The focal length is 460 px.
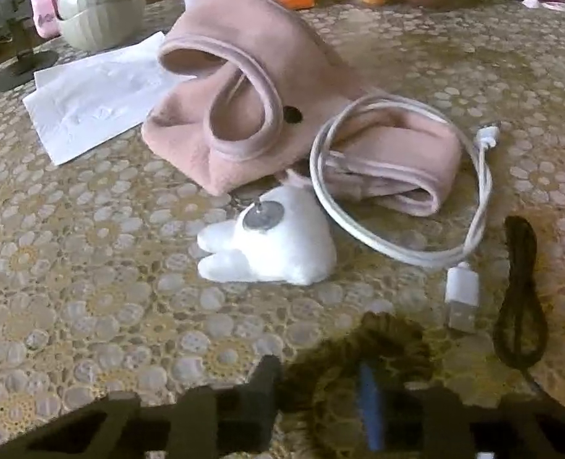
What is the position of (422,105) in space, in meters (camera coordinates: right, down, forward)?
(0.083, -0.076, 0.261)

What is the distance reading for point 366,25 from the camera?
1.307 ft

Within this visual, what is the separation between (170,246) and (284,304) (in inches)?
2.59

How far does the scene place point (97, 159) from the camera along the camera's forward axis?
27.7 centimetres

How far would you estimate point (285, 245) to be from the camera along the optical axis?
183 millimetres

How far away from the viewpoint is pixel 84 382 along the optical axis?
0.557 ft

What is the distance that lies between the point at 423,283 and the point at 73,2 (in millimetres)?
387

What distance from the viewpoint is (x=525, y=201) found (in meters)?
0.224

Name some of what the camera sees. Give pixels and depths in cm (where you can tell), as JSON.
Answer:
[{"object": "dark scrunchie", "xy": [365, 353]}, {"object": "small white plush", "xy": [272, 251], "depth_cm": 18.4}]

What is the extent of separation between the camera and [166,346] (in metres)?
0.180

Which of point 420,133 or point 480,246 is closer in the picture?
point 480,246

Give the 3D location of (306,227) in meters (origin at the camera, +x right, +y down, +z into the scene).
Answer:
(0.010, -0.001, 0.187)

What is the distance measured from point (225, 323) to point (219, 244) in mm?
33

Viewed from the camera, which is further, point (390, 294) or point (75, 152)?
point (75, 152)

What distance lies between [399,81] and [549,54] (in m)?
0.183

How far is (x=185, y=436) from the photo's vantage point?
0.075 meters

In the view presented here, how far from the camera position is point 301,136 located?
0.223 metres

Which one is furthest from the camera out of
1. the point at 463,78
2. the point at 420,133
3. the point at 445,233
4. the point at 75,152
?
the point at 463,78
